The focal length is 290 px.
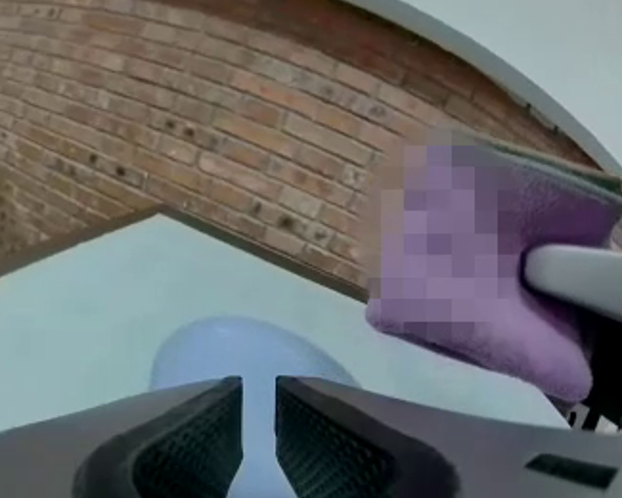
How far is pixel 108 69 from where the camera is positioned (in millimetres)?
612

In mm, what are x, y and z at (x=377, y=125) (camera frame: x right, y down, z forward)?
(177, -313, 704)

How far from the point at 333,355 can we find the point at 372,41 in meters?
0.73

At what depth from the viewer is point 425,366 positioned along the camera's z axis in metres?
0.53

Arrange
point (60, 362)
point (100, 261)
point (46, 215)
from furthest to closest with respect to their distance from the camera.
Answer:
point (46, 215)
point (100, 261)
point (60, 362)

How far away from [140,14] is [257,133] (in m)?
0.51

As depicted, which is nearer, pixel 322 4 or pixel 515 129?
pixel 322 4

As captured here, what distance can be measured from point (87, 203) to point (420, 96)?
1.00 metres

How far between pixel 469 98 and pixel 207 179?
74.3 centimetres

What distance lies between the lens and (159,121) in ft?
2.19

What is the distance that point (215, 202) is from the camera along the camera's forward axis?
0.73m

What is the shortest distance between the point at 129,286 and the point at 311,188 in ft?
1.68

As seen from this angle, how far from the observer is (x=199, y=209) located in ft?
2.41

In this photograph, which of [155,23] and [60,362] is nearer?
[60,362]

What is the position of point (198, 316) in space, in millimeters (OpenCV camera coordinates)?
(-152, 95, 369)

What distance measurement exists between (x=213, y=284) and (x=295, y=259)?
342 mm

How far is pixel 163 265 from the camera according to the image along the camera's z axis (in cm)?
43.7

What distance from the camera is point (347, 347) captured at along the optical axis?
48.1cm

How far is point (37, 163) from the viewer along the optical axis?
2.176 feet

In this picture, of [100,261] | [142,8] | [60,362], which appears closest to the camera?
[60,362]

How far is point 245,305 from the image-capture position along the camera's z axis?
456mm

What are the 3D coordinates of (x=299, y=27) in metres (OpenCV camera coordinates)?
(-0.011, -0.564, 0.625)
